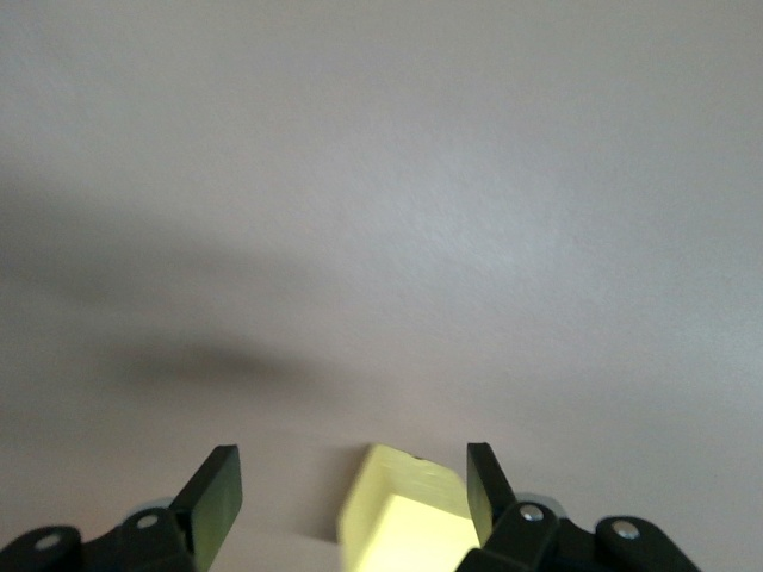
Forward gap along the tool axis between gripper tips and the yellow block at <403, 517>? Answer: 66 mm
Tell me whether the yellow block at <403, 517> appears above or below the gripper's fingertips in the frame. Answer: Below
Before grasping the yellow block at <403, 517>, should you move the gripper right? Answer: Yes
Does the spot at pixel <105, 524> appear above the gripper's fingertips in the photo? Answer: No
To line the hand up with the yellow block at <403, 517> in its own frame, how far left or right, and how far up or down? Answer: Right: 21 mm / down: 68 mm
